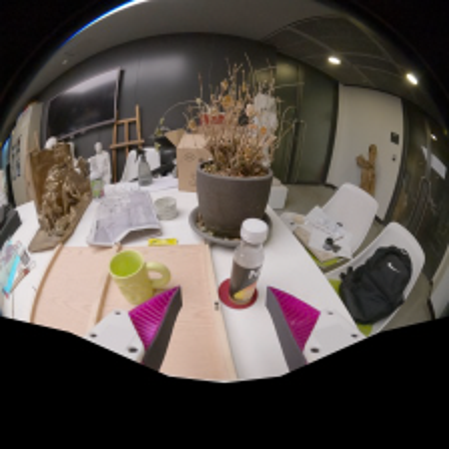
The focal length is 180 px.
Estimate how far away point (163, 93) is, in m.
1.750
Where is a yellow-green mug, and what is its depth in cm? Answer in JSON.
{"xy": [129, 269], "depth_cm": 34.1}
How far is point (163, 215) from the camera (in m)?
0.593
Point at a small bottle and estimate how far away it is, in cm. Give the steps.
Pixel: (249, 255)
Endpoints: (235, 258), (261, 264)
Size in pixels = sqrt((261 - 235)**2 + (264 - 258)**2) = 27 px
Actual size ~ 4.4 cm
Distance from the camera = focal length * actual size / size in pixels = 180 * 4.4 / 27 = 29.3 cm
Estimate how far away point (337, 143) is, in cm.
305.0
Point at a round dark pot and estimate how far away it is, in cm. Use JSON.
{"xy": [225, 203], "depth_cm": 44.9}
